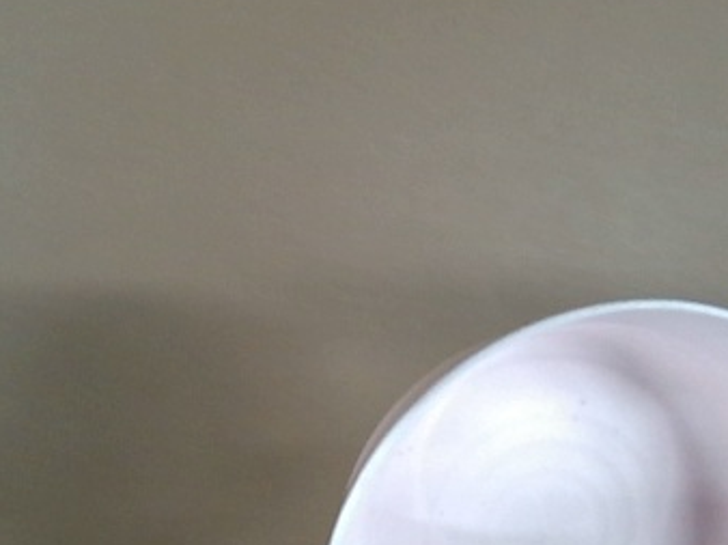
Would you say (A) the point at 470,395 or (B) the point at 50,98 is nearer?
(A) the point at 470,395

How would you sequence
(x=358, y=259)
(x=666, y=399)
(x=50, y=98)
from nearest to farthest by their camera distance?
(x=666, y=399) → (x=50, y=98) → (x=358, y=259)

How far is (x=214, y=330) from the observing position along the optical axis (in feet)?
1.09

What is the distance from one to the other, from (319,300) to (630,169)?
0.15m

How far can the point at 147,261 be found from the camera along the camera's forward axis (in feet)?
1.06

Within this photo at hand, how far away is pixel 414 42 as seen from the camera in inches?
13.58

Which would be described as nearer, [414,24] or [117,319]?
[117,319]

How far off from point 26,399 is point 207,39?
15.3 centimetres

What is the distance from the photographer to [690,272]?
378 mm

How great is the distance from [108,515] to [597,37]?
0.931ft

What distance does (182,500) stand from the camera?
13.02 inches

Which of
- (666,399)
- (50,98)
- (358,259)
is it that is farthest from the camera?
(358,259)

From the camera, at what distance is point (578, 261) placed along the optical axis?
0.36 m

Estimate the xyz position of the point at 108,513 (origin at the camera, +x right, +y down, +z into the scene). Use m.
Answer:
(-0.100, 0.095, 0.324)

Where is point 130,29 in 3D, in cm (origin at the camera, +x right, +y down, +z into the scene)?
(-8.7, -9.1, 31.9)

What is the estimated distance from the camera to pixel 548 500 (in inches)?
7.46

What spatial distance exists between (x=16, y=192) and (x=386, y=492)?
7.89 inches

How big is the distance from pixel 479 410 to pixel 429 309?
166 mm

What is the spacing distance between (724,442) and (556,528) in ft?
0.14

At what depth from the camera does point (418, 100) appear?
346 millimetres

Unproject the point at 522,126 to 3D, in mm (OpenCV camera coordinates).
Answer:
(67, -62, 357)

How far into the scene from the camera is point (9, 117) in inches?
12.25

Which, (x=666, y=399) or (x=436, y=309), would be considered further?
(x=436, y=309)
